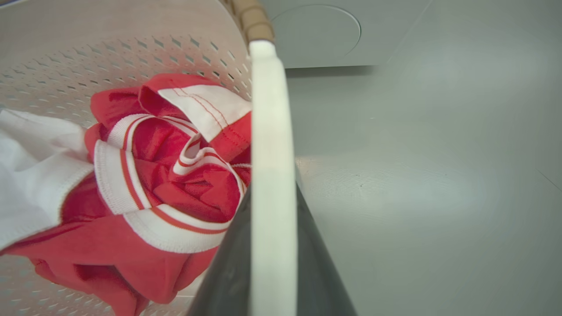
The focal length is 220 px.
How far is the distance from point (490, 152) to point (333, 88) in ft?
0.72

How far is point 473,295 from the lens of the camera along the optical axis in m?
0.26

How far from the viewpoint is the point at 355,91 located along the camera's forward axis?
0.991 feet

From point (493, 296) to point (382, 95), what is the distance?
0.29 meters

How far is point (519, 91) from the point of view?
26.4 centimetres

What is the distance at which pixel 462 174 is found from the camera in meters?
0.27

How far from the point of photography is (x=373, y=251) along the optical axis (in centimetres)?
28.0

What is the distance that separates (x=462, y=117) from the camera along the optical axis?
27.5cm

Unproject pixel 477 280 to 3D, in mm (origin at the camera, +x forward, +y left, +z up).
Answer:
(258, -246, -131)

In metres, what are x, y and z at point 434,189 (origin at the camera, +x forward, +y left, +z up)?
(0.276, -0.199, -0.019)

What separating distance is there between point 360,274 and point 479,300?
14.8 cm

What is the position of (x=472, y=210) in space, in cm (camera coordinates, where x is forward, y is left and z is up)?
(26.6, -24.2, -4.4)

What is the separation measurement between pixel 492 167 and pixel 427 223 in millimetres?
109

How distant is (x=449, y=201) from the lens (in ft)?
0.89

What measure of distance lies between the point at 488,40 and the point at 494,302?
34.1cm

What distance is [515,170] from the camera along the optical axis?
0.852 ft

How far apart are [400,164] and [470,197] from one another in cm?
9.5

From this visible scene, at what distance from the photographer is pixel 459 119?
0.904 feet
